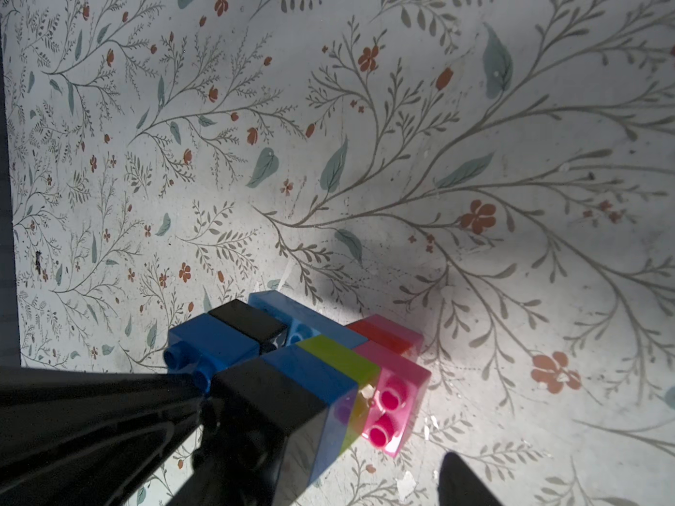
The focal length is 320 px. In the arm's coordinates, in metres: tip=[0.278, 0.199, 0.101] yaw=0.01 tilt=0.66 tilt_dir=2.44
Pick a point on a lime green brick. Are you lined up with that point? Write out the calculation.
Lime green brick: pixel (350, 363)
Where the gripper would land if lowered straight down: (391, 415)
Offset right in the image ≈ -0.013 m
Offset up in the image ≈ 0.020 m
Image right, in the arm's axes = (cos(yaw), sin(yaw)) = (cos(0.01), sin(0.01)) = (1.000, 0.010)
Image up, in the arm's axes = (-sin(yaw), cos(yaw)) = (-0.010, 1.000)
Move = offset right × image right + offset up × image up = -0.013 × (1.000, 0.010) + 0.020 × (-0.010, 1.000) = (-0.013, 0.020) m
Target = tip + move = (0.278, 0.199) + (-0.013, 0.020) = (0.265, 0.219) m
Distance to move = √((-0.013)² + 0.020²) = 0.024 m
Lined up (within 0.02 m)? 0.024 ≥ 0.02, so no
